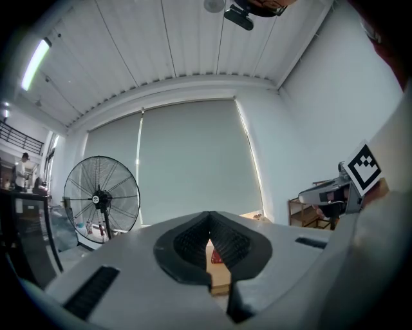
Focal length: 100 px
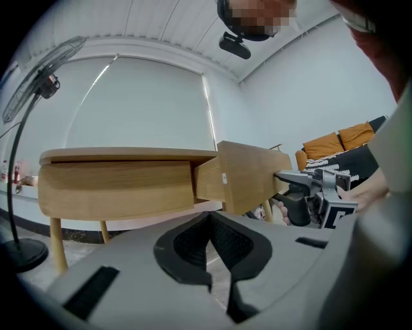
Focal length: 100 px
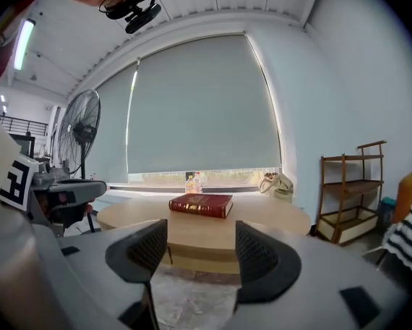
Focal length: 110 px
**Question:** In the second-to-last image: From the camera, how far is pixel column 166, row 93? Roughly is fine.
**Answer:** Around 1.1 m

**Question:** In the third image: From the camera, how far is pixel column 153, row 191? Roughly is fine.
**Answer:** Around 1.3 m

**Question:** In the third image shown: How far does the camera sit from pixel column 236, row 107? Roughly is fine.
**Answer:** Around 1.0 m

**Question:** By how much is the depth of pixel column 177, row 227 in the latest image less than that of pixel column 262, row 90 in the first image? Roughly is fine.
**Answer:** 1.2 m

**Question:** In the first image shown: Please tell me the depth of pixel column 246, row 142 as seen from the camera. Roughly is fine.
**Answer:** Around 1.4 m

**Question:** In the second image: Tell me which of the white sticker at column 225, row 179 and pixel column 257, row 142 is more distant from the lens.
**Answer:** Pixel column 257, row 142

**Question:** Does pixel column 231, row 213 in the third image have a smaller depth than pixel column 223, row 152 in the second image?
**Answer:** No

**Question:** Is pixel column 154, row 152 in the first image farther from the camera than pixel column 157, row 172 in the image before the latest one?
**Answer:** Yes

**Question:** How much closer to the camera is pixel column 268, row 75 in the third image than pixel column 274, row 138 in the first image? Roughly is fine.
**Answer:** 0.3 m

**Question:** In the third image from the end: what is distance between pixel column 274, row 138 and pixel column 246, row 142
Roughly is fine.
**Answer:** Around 0.4 m

